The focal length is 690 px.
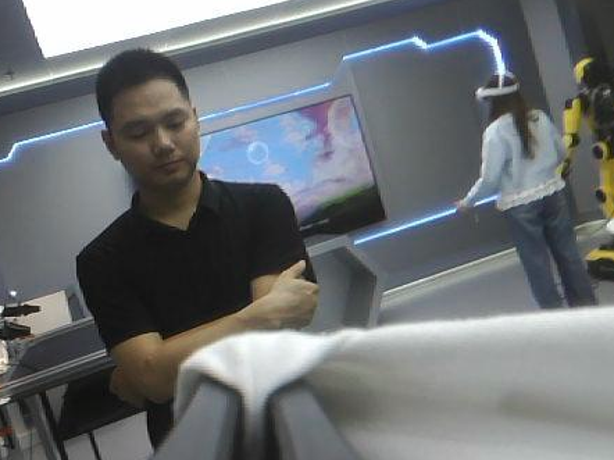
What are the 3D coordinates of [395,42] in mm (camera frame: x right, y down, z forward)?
(623, -1340, 4980)

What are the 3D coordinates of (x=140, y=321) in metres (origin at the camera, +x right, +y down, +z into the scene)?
(-0.273, 0.151, 1.113)

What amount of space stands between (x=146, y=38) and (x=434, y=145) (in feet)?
6.976

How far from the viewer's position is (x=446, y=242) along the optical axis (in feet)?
16.096

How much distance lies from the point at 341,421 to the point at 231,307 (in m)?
1.043

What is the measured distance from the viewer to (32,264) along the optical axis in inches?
167.20

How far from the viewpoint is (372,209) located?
4.720 m

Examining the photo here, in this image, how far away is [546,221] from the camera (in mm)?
3743

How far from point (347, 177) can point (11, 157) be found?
7.236 feet

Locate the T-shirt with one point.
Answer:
[479, 403]

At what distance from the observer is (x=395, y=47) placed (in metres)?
4.980

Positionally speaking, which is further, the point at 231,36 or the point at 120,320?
the point at 231,36

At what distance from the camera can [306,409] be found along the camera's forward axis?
97 millimetres

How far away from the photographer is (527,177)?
3.663 metres

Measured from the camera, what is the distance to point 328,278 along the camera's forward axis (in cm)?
428.9

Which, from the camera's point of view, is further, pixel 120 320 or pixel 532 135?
pixel 532 135

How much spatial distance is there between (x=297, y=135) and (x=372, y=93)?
674 mm
